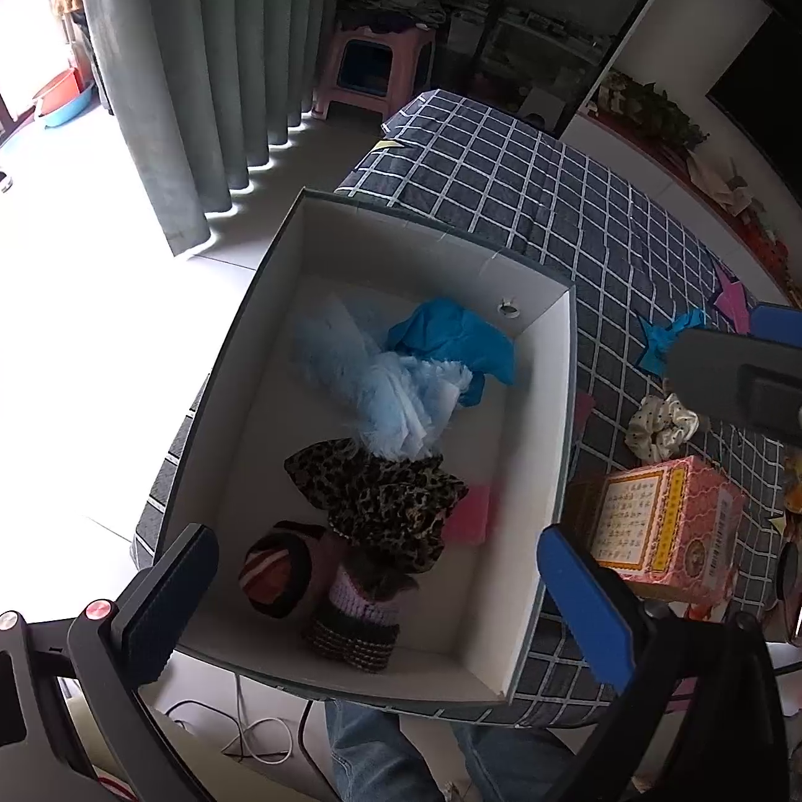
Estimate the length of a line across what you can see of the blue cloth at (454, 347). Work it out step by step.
True size ≈ 8.2 cm
Edges: (410, 315), (504, 384)
Size in the image = √((504 − 410)² + (384 − 315)²) = 117 px
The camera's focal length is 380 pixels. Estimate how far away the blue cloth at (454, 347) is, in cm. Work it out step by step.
Depth = focal length × true size ÷ size in the image = 380 × 8.2 ÷ 117 = 26.6 cm
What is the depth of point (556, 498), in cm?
19.7
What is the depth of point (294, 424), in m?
0.274
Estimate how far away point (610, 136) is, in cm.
104.1
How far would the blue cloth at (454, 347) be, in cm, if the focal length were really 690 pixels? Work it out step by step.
Depth = focal length × true size ÷ size in the image = 690 × 8.2 ÷ 117 = 48.4 cm
